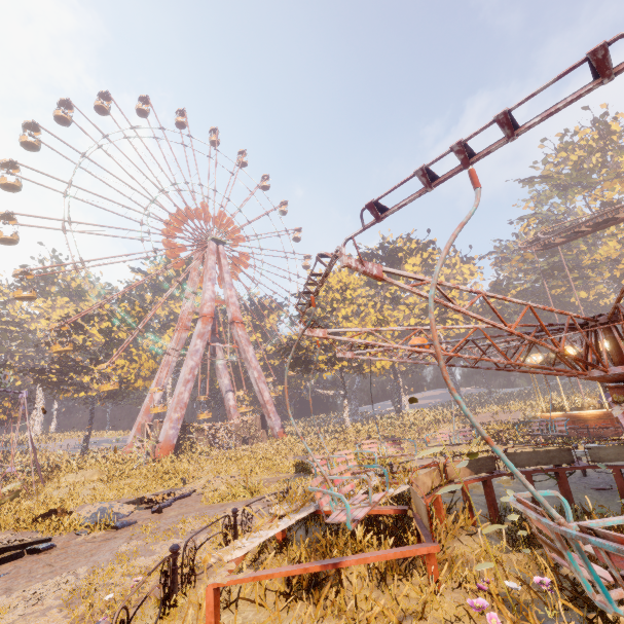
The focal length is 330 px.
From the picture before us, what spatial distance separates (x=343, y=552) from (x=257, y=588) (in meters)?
1.60

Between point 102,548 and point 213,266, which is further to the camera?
point 213,266

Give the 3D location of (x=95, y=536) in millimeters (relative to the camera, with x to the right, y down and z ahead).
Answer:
(-6325, 6541, 9509)

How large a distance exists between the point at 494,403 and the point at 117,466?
223 ft

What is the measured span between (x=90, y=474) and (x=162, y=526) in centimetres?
1947

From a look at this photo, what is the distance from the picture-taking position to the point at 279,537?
248 inches

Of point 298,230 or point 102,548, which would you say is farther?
point 298,230

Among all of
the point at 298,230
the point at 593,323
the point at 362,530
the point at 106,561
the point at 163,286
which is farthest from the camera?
the point at 163,286

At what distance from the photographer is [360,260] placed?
3.31 meters

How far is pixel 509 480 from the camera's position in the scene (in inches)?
420

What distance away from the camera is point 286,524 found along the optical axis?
5.26 metres

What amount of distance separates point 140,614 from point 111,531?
7107 millimetres

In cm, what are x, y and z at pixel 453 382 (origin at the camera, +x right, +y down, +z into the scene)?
(3092, 1550, 7142)

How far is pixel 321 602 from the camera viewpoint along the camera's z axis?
12.6ft

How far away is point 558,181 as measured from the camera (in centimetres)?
5645

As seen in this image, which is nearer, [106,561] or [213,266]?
[106,561]

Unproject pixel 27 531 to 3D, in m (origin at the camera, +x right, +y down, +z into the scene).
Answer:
(-9.53, 7.37, 10.92)

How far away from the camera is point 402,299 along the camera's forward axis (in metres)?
46.4

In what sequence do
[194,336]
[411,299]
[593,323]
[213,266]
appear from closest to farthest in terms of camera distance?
[593,323], [194,336], [213,266], [411,299]

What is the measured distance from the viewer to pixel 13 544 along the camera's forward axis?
357 inches

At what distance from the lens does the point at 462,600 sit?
4007 mm

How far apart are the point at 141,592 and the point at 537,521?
19.2 ft

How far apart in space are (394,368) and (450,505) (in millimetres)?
46332
